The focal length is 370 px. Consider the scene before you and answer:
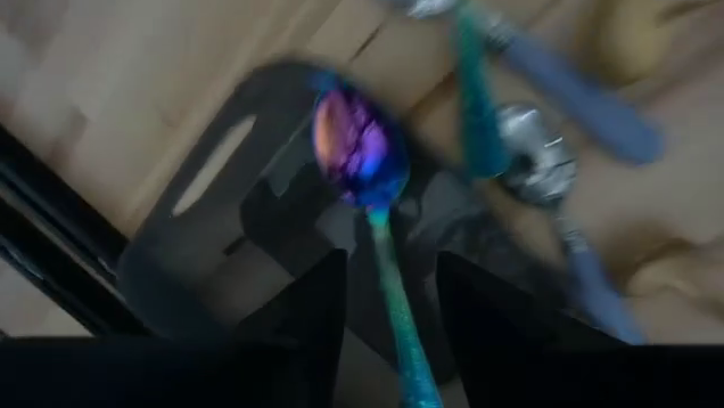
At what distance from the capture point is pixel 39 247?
9.66 inches

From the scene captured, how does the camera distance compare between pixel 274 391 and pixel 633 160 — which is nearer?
pixel 274 391

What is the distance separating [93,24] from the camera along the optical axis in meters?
0.19

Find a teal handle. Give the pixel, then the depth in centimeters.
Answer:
[391, 278], 17.9 centimeters

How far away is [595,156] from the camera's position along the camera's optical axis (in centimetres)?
16.9

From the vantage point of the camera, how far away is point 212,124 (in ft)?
0.66

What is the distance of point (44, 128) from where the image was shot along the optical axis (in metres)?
0.22

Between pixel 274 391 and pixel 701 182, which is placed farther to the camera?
pixel 701 182

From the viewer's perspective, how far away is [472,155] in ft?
0.56

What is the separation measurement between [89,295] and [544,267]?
29.3 centimetres

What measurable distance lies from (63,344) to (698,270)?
242 mm

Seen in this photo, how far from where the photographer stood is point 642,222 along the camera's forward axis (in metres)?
0.17

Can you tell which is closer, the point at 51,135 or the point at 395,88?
the point at 395,88

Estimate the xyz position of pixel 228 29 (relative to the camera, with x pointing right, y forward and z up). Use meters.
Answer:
(-0.065, 0.180, 0.086)

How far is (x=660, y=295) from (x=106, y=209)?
1.067ft

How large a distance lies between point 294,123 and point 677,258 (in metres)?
0.20

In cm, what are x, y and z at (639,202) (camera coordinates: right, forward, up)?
(13.1, 17.2, 0.1)

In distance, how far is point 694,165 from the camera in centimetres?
16.2
